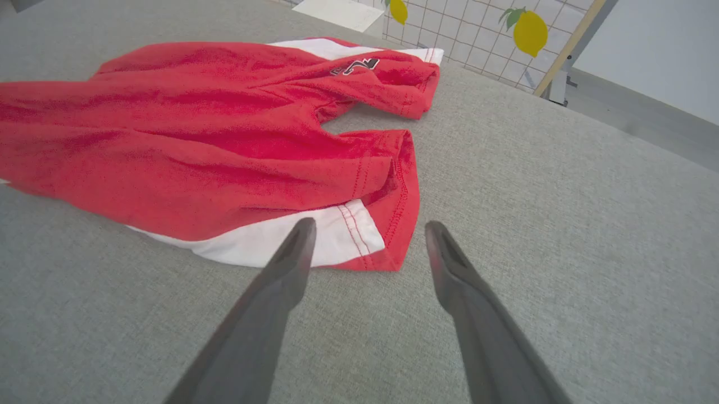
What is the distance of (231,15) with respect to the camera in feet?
1.06

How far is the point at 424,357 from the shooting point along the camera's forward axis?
0.505 feet

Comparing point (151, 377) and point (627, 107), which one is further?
point (627, 107)

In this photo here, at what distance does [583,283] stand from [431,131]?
0.506 feet

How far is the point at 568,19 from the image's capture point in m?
0.58

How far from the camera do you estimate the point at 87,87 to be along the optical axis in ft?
0.60

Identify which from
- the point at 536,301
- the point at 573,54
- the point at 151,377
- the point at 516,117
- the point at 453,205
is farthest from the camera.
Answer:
the point at 573,54

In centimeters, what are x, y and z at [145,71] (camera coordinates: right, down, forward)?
(-16.7, -10.0, 21.0)

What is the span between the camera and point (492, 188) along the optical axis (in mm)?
212

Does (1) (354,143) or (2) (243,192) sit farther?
(1) (354,143)

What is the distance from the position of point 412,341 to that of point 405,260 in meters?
0.05

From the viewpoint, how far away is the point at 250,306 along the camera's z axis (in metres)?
0.07

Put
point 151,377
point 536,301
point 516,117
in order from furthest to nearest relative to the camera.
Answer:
point 516,117
point 536,301
point 151,377

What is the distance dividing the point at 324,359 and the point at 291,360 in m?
0.02

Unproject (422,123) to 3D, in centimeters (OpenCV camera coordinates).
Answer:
(5.5, -6.8, 24.5)

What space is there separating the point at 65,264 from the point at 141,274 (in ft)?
0.18

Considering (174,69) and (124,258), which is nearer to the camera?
(124,258)

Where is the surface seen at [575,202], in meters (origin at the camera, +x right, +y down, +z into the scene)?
(0.167, 0.002, 0.212)

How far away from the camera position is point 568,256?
7.37 inches

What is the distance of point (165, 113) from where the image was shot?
0.19 m

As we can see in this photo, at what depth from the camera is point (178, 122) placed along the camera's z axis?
0.622ft

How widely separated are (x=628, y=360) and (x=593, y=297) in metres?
0.04

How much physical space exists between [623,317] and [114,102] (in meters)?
0.37
